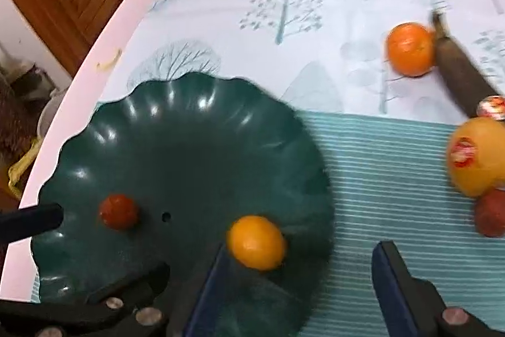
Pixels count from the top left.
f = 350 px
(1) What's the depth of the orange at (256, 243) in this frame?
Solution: The orange at (256, 243) has a depth from the camera of 20.2 cm.
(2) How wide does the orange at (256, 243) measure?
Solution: Measured across, the orange at (256, 243) comes to 3.8 cm.
